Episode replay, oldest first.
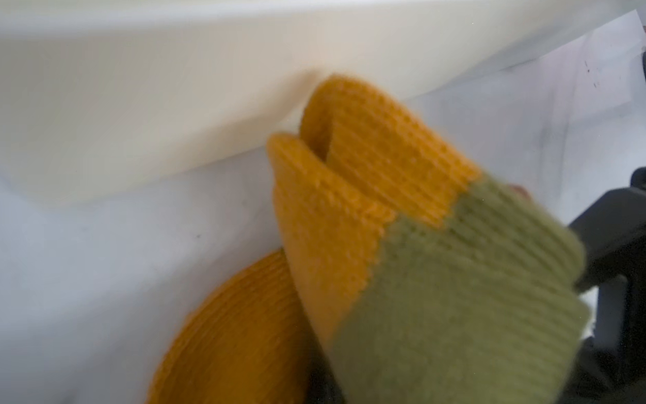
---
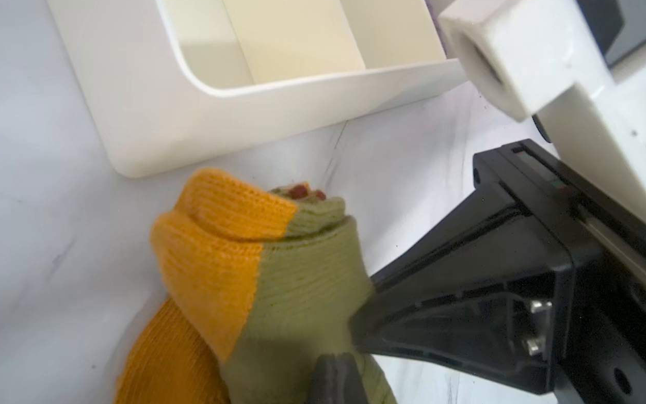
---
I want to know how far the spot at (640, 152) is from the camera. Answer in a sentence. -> The camera is 3.5 inches from the spot at (640, 152).
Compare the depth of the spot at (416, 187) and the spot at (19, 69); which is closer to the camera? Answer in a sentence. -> I'd say the spot at (19, 69).
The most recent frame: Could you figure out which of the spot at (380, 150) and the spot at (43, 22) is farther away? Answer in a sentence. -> It's the spot at (380, 150).
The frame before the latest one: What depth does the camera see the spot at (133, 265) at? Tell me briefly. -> Estimated at 3.3 inches.
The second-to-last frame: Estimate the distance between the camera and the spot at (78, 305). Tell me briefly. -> 3.1 inches from the camera.
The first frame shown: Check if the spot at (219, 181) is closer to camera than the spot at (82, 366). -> no
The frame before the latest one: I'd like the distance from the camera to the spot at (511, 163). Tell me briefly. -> 7.3 inches, roughly.
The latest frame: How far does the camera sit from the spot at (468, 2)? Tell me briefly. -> About 3.5 inches from the camera.
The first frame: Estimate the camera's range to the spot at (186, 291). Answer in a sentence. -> Its depth is about 3.5 inches.
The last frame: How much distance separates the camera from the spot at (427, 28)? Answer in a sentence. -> The depth is 6.8 inches.
